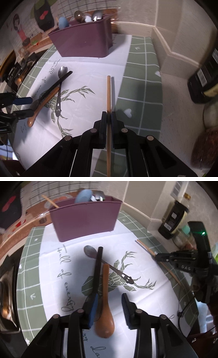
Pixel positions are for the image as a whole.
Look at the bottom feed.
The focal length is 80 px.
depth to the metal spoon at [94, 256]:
7 inches
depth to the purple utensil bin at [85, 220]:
7 inches
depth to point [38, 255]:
6 inches
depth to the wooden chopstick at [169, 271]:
8 inches
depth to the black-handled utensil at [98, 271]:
7 inches
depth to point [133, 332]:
5 inches
